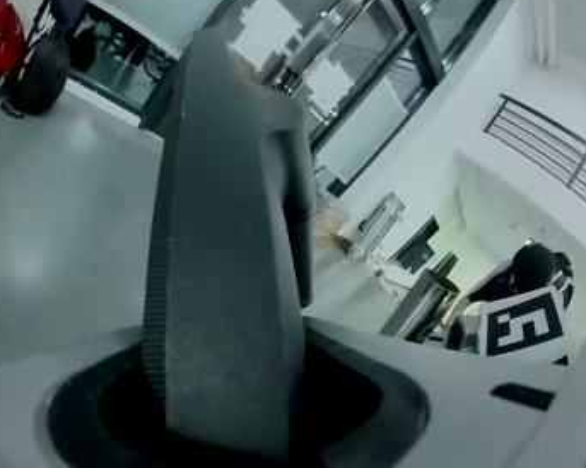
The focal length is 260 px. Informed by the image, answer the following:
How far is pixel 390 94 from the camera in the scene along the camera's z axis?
9.831 ft

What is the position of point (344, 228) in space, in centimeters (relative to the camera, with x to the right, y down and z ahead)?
(75.6, -8.1, 387.1)

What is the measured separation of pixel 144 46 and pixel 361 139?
2749 millimetres

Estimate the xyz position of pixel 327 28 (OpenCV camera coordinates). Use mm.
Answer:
(410, -1890, 1985)

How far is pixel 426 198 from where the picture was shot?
15.317ft

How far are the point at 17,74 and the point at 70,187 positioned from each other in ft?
2.703

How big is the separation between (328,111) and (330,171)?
89.6 cm

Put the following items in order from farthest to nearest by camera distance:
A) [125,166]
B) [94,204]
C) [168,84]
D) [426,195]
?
[426,195] > [168,84] > [125,166] > [94,204]

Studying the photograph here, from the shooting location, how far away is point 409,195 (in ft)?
13.858

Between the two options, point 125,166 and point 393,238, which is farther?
point 393,238

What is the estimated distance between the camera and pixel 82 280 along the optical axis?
2.145ft

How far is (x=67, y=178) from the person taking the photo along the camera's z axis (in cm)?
83.7

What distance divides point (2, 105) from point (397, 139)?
13.332ft

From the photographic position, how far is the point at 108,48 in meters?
1.293

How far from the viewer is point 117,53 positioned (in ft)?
4.445

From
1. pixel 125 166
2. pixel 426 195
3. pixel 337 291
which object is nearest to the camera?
pixel 125 166

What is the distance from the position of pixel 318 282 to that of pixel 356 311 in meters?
0.512

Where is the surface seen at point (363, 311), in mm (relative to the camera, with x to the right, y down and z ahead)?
(701, 773, 2602)

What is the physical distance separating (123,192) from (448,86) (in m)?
4.090

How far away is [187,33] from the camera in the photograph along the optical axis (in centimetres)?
149.3

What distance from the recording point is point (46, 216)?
0.657 metres

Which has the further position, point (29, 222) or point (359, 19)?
point (359, 19)

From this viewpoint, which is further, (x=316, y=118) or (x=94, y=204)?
(x=316, y=118)
